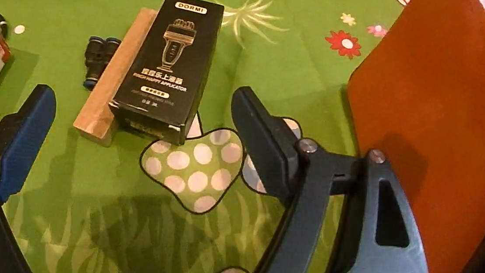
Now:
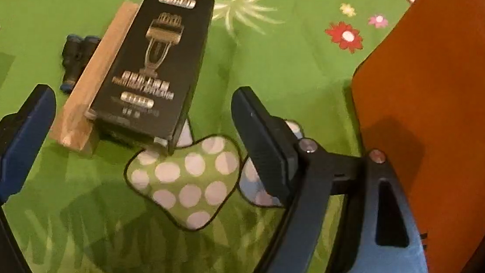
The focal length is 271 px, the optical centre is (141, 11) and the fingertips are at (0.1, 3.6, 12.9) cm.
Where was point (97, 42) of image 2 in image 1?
[118, 43]
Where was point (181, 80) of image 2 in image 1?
[193, 77]
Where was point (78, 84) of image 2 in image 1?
[100, 80]
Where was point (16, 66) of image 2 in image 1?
[41, 65]
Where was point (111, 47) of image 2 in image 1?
[132, 47]
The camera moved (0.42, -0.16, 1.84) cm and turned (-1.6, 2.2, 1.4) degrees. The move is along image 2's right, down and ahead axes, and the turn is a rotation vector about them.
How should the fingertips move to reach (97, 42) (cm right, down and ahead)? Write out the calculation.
In image 1: (118, 43)
Lens distortion: too large to triangulate
Depth ≈ 16.2 cm
Right of the camera = (x - centre x) * depth / focal length = (97 - 141) * 16.2 / 271 = -2.6 cm
Down from the camera = (y - centre y) * depth / focal length = (42 - 11) * 16.2 / 271 = 1.9 cm
Offset = (right, down, depth) - fingertips = (-2.6, 1.9, 16.2) - (0.1, 3.6, 12.9) = (-2.7, -1.7, 3.3) cm
Would the fingertips close on that exact spot? no
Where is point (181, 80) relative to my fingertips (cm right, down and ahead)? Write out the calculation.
In image 1: (193, 77)
Lens distortion: too large to triangulate
Depth ≈ 11.3 cm
Right of the camera = (x - centre x) * depth / focal length = (181 - 141) * 11.3 / 271 = 1.7 cm
Down from the camera = (y - centre y) * depth / focal length = (80 - 11) * 11.3 / 271 = 2.9 cm
Offset = (right, down, depth) - fingertips = (1.7, 2.9, 11.3) - (0.1, 3.6, 12.9) = (1.6, -0.7, -1.6) cm
Would the fingertips close on that exact spot? maybe
